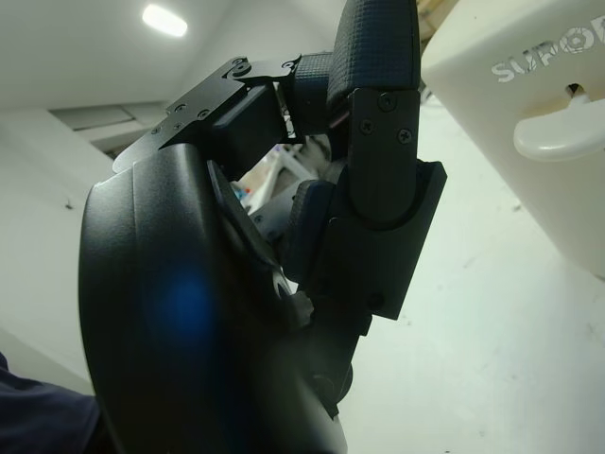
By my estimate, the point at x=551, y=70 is 0.093 meters from the camera.
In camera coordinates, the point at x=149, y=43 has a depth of 3.069 meters.
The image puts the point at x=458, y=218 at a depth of 0.294 meters.
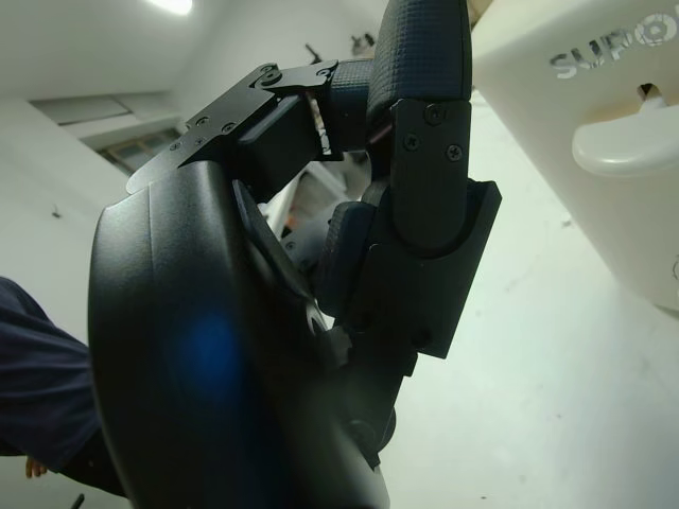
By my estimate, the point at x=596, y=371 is 0.171 meters from the camera.
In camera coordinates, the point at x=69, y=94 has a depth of 3.047 meters.
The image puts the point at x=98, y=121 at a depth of 3.236 meters.
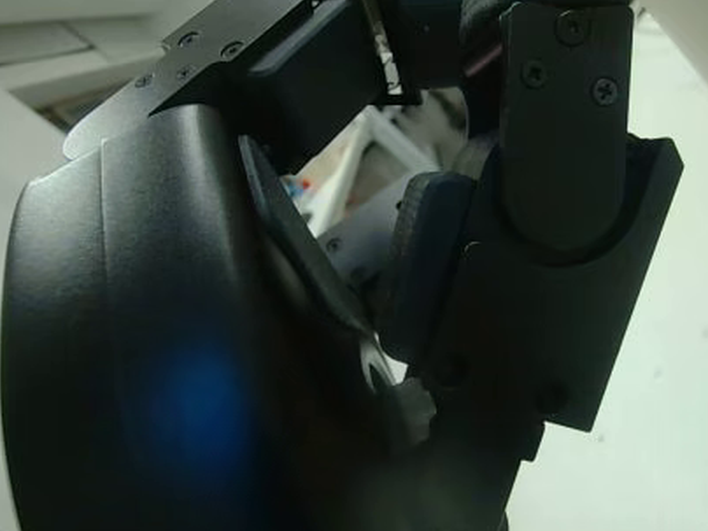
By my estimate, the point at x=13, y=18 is 3.404 meters from the camera.
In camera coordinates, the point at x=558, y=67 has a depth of 0.068 meters.
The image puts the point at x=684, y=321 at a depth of 0.251 meters.
